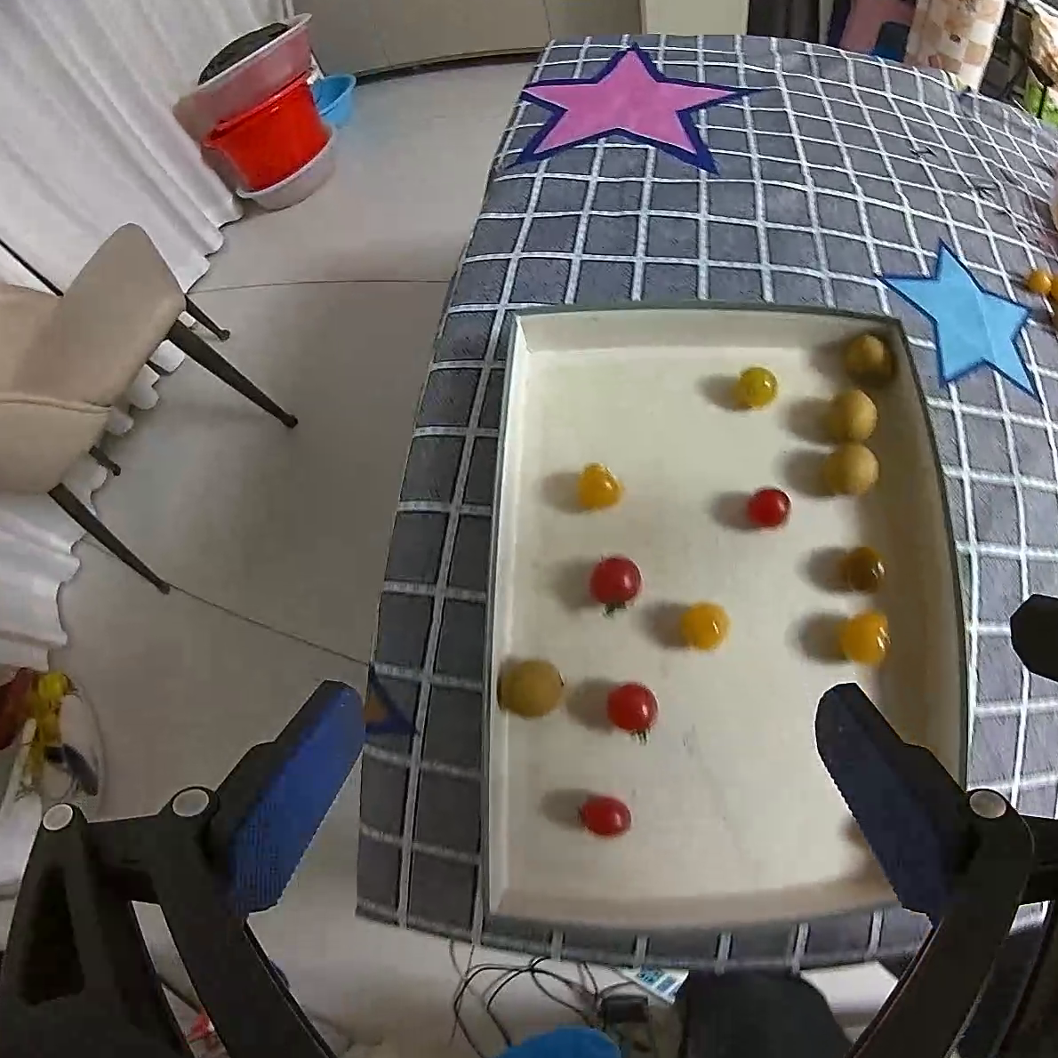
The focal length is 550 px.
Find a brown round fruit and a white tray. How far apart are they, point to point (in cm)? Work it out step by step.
Brown round fruit: pixel (531, 689), depth ≈ 22.4 cm
White tray: pixel (743, 829), depth ≈ 21.5 cm
Difference across the image ≈ 11.7 cm
Depth difference = 22.4 − 21.5 = 0.9 cm
Straight-line distance = √(difference across the image² + depth difference²) = √(11.7² + 0.9²) = 11.7 cm
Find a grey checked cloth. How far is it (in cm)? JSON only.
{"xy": [857, 164], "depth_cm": 33.1}
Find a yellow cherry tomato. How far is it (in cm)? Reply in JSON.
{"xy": [704, 621], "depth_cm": 23.0}
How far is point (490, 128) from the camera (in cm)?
118.4
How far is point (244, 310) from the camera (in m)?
1.081
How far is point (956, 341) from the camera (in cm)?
27.8
